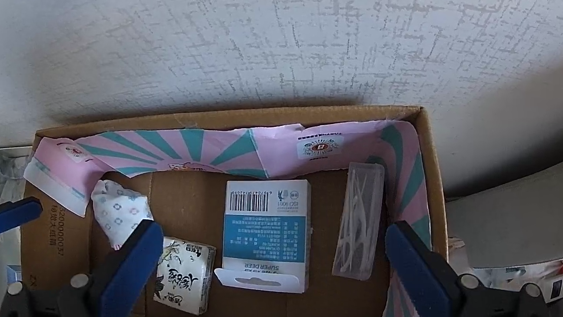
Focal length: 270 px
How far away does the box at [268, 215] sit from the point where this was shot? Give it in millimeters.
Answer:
183
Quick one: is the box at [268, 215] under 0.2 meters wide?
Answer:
Yes.
